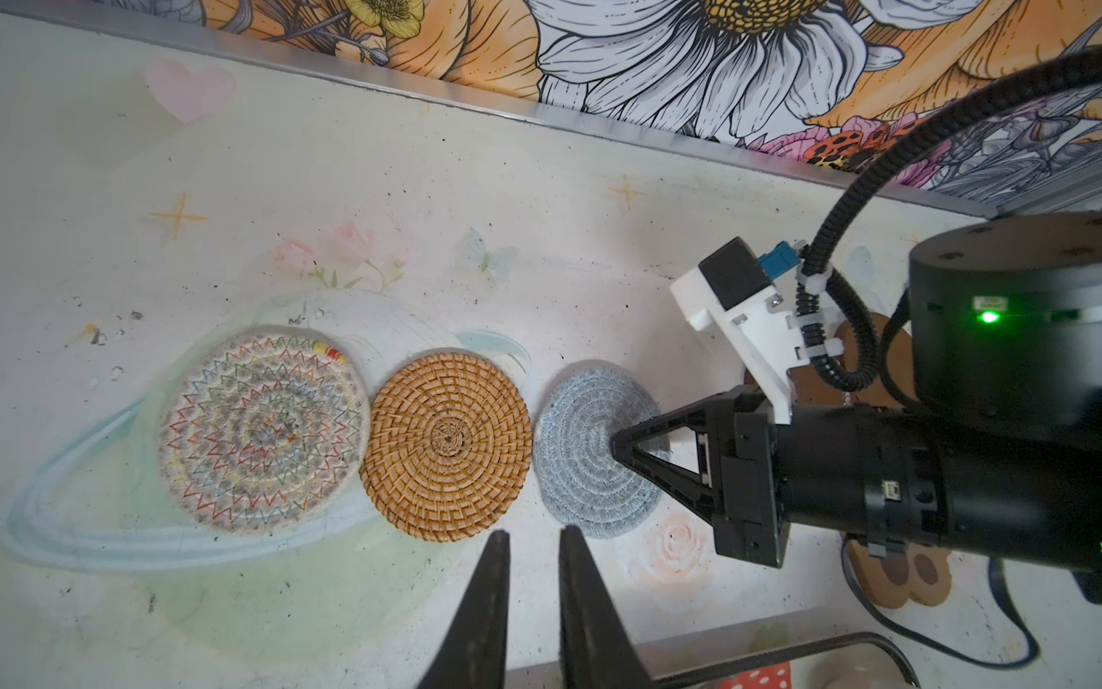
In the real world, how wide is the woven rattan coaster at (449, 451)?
100 millimetres

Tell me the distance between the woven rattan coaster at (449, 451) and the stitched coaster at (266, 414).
105 millimetres

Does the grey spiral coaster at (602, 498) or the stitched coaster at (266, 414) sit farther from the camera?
the grey spiral coaster

